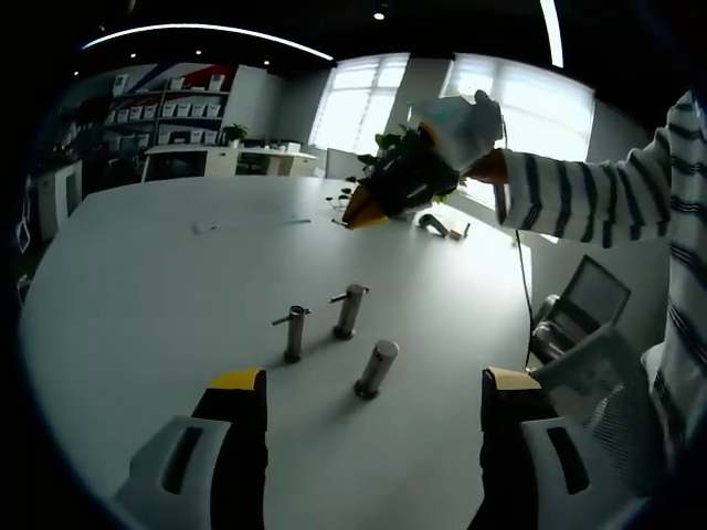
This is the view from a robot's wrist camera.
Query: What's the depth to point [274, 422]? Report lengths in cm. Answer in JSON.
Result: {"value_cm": 15}
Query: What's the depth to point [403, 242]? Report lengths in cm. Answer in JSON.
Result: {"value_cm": 64}
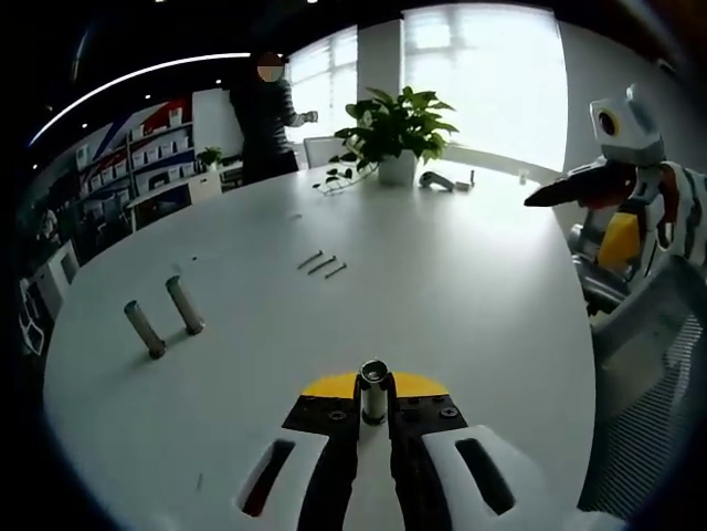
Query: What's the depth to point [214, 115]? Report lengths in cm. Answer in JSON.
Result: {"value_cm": 332}
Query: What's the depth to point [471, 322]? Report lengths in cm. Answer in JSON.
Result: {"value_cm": 22}
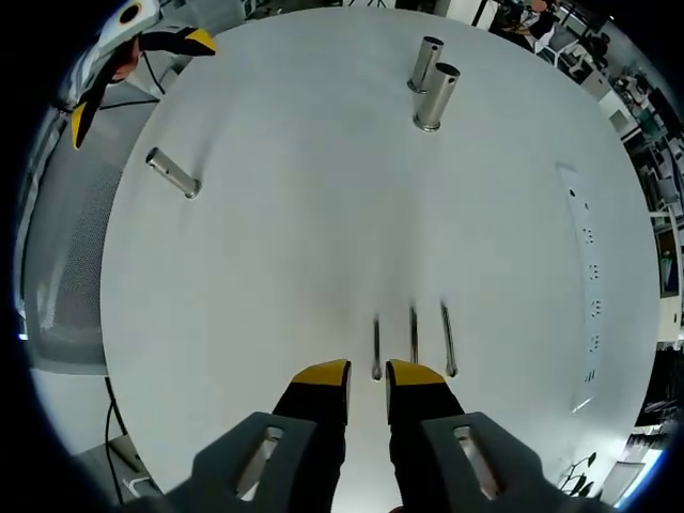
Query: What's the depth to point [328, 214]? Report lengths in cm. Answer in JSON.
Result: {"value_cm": 16}
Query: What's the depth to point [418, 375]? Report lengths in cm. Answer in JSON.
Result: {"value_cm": 9}
